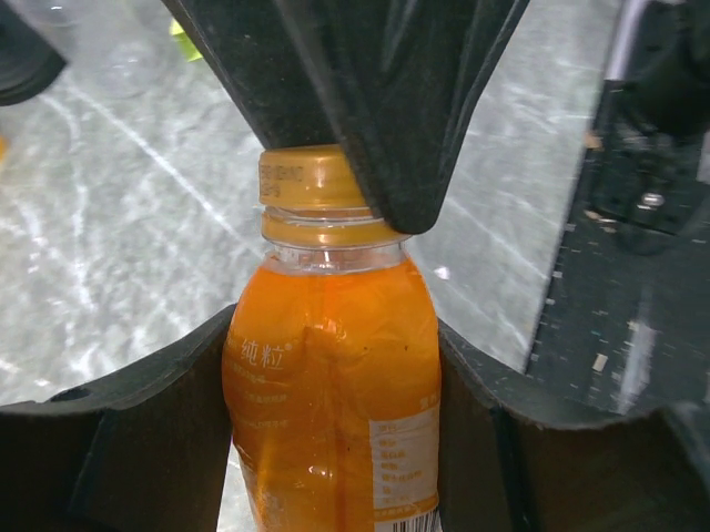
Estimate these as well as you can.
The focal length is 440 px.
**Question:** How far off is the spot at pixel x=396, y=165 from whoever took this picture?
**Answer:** Approx. 3.4 in

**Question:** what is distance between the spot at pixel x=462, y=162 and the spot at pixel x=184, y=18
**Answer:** Approx. 10.4 in

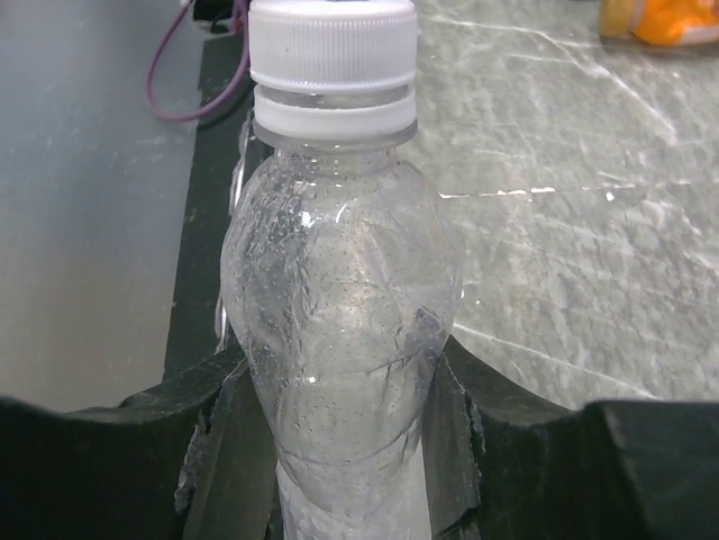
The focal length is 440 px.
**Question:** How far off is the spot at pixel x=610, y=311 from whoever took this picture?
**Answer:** Approx. 12.9 in

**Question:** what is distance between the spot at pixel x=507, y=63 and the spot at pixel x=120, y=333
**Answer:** Approx. 16.9 in

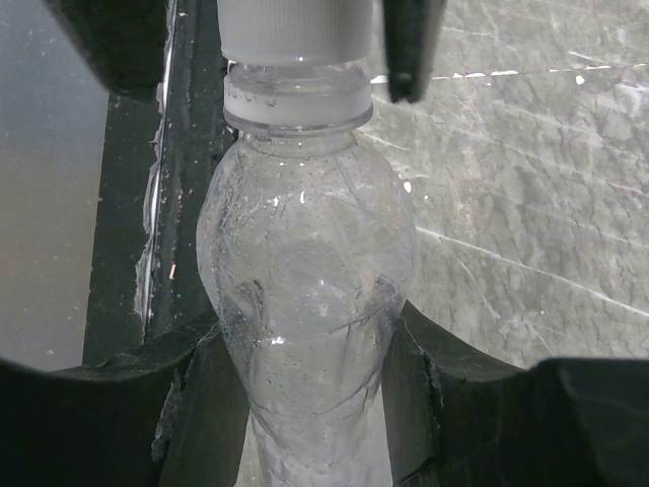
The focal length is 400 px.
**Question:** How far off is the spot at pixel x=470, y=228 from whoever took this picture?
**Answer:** Approx. 10.9 in

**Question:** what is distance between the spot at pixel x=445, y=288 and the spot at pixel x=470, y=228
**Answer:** Approx. 1.8 in

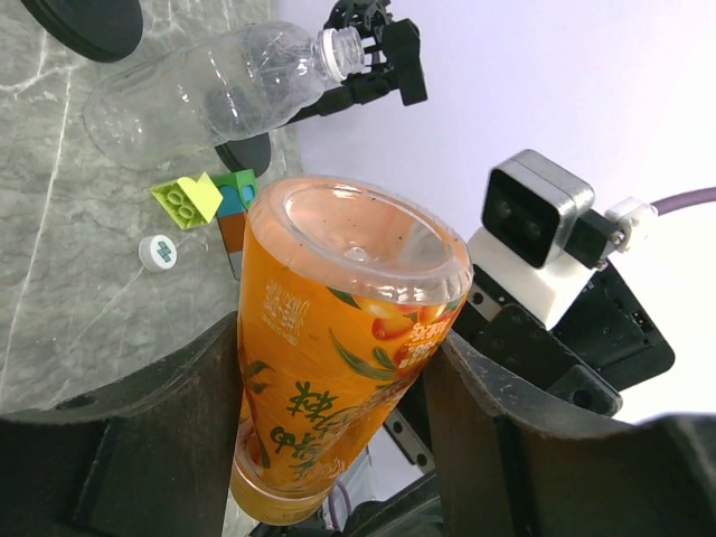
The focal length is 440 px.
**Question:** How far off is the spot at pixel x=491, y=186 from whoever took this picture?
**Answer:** Approx. 8.0 in

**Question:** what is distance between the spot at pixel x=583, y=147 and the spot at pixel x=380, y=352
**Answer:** Approx. 23.6 in

